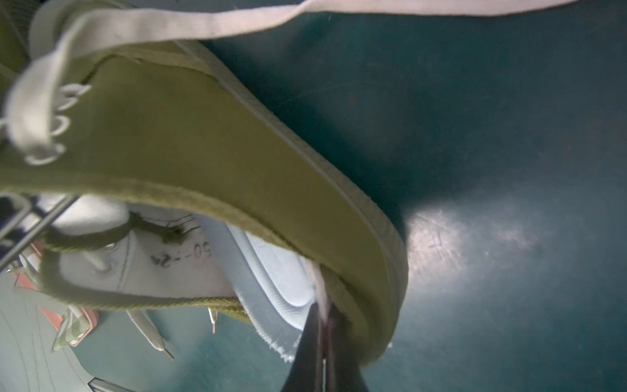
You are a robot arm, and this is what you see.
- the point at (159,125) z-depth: 7.9 cm
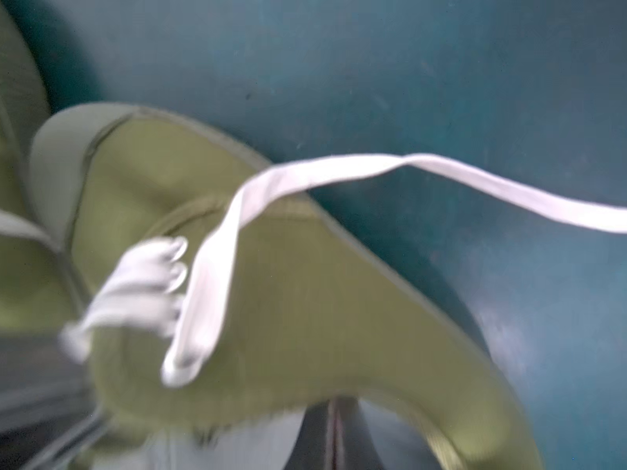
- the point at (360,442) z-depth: 6.7 cm
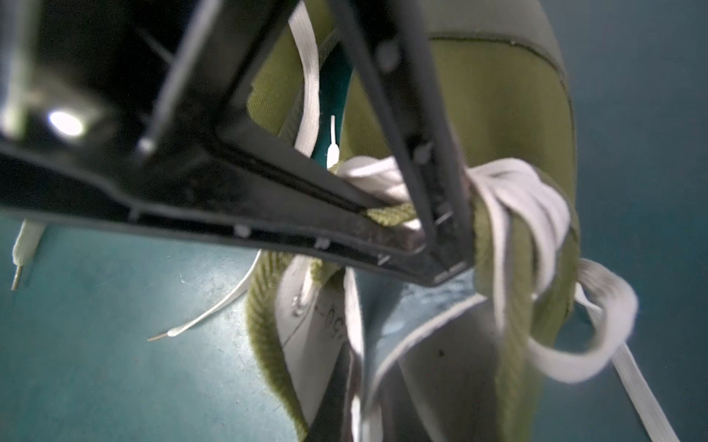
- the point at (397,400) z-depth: 6.1 cm
